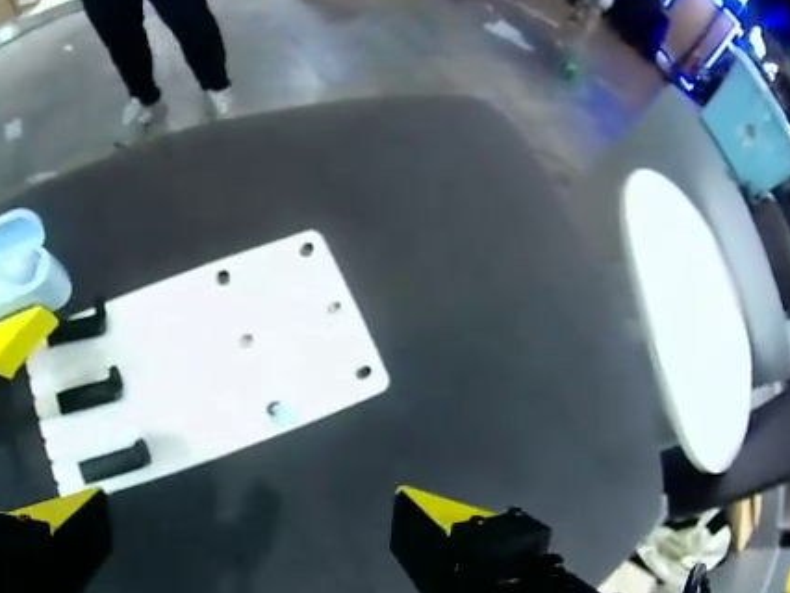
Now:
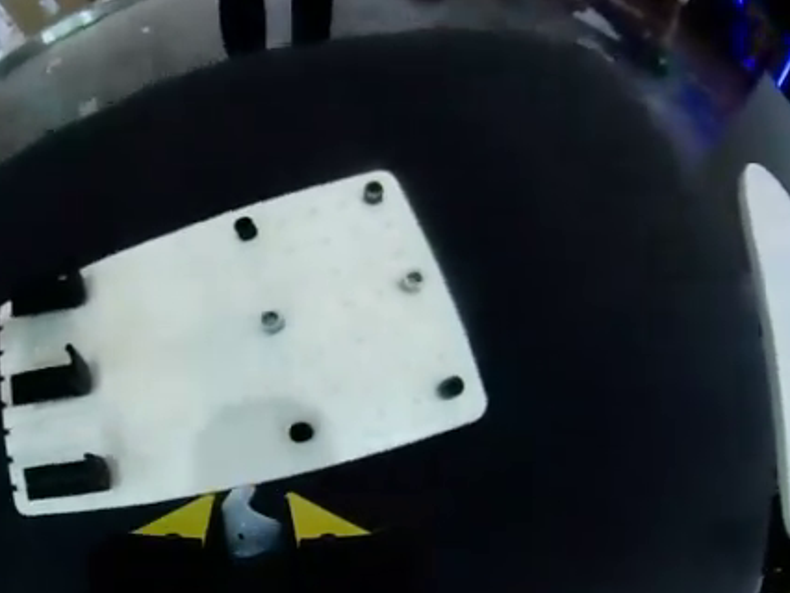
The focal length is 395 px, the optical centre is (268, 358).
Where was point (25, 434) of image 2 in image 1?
[69, 437]
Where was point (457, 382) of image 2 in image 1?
[367, 369]
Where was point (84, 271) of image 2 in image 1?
[106, 309]
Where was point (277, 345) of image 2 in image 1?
[253, 355]
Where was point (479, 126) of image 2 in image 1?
[381, 188]
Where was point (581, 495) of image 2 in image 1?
[462, 434]
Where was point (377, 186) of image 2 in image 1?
[309, 245]
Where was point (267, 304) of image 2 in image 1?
[244, 329]
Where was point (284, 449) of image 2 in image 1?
[265, 421]
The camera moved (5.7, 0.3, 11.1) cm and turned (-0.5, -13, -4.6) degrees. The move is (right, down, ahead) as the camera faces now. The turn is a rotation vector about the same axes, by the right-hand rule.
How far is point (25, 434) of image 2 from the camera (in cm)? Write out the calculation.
In image 1: (69, 437)
Lens distortion: too large to triangulate
Depth by eye ≈ 22.6 cm
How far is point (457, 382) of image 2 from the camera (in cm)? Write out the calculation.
In image 1: (367, 369)
Lens distortion: too large to triangulate
Depth by eye ≈ 18.6 cm
